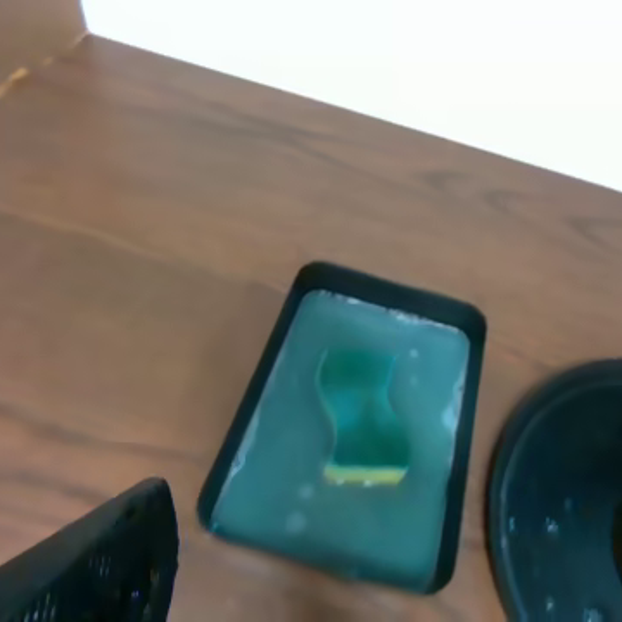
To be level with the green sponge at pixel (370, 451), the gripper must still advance 280 mm.
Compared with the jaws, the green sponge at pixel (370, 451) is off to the left.
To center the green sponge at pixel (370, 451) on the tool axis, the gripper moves 21 mm to the left and 223 mm down.
